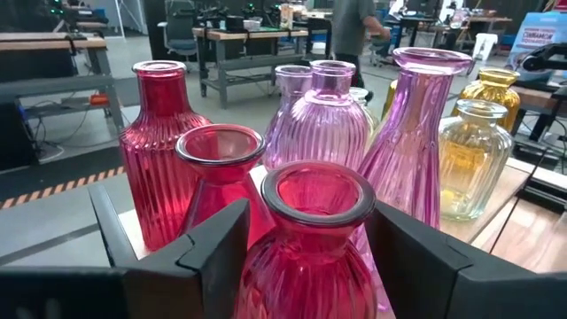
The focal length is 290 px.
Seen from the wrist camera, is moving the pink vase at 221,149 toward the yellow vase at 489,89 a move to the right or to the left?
Right
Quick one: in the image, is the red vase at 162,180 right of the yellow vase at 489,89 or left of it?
Left
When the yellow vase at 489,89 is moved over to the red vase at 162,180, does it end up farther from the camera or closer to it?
Closer
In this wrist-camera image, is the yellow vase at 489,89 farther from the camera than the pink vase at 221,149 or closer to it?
Farther
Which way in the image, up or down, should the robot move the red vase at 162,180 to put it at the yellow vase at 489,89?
Up
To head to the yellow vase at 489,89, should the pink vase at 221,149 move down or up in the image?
Up
